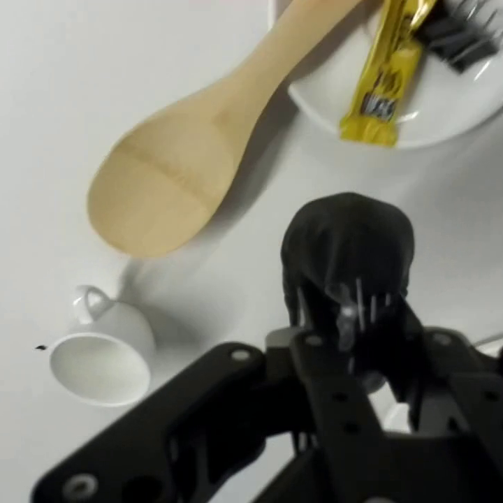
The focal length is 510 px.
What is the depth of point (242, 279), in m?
0.317
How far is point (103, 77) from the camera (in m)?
0.256
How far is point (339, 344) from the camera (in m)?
0.148
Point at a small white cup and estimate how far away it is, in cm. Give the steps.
Position in the image: (102, 357)
Edges: (86, 402), (127, 304)
Apparent size = sqrt((127 - 86)^2 + (402 - 304)^2) = 106 px
Physical size: about 6.6 cm
Depth = focal length * physical size / apparent size = 510 * 6.6 / 106 = 31.8 cm
